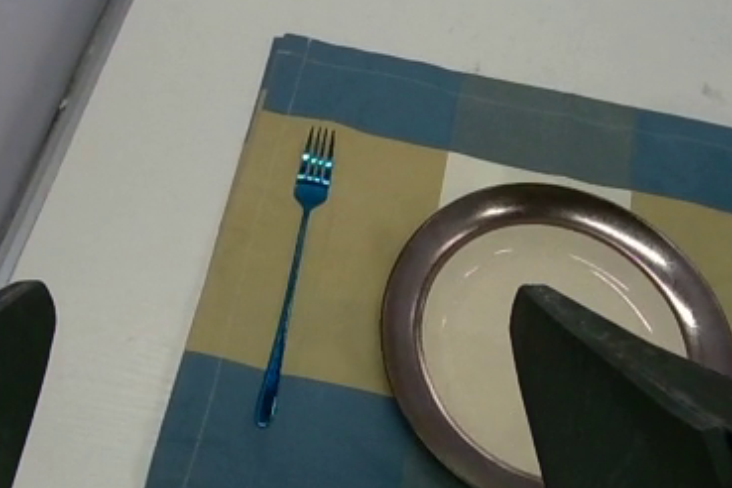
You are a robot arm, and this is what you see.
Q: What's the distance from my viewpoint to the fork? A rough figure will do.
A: About 55 cm
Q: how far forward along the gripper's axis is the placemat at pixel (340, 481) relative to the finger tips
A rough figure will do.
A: About 8 cm
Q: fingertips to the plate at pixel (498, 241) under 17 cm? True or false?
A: False
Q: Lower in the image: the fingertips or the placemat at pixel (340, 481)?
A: The placemat at pixel (340, 481)
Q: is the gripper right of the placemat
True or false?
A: False
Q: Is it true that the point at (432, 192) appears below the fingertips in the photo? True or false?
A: False
